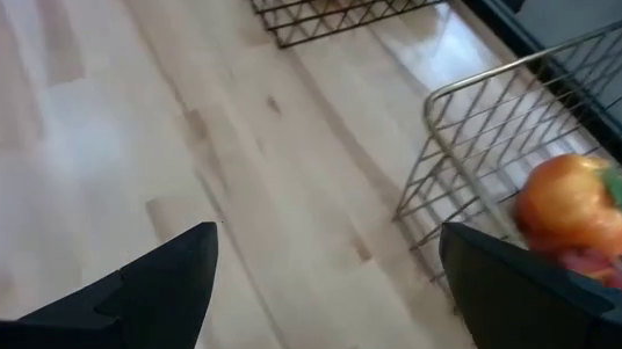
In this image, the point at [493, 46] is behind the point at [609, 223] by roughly 162 millimeters.
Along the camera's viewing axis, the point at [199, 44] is 350 millimeters out.
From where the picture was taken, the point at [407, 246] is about 291 millimeters away.
